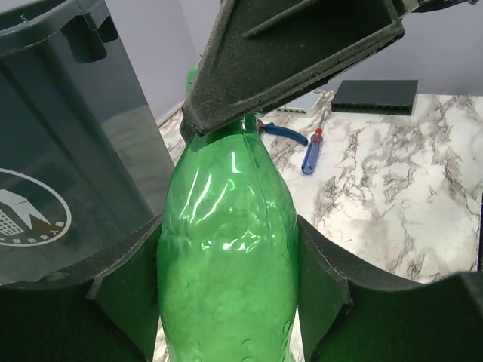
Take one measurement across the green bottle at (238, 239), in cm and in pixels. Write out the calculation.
True span ~ 5.3 cm
Edge pixels: (160, 239), (297, 239)
Span in pixels = 297 - 160 = 137 px
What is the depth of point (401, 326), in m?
0.045
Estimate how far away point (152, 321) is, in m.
0.108
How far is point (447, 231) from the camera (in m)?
0.387
